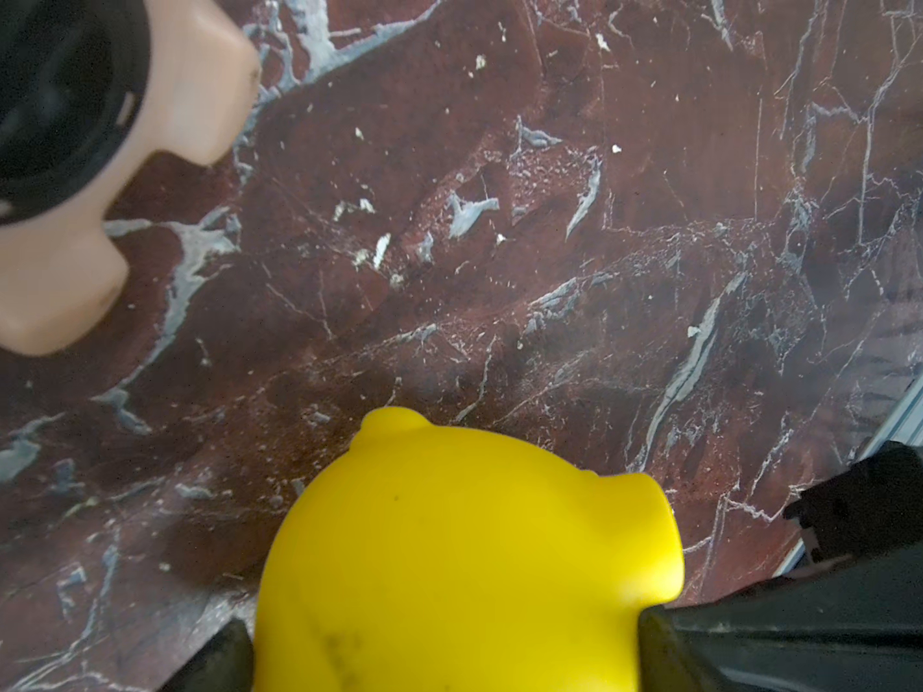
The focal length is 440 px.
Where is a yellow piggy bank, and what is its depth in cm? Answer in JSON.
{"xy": [447, 606], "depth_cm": 8.1}
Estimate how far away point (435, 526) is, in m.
0.088
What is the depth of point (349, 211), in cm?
14.8
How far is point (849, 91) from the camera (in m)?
0.286
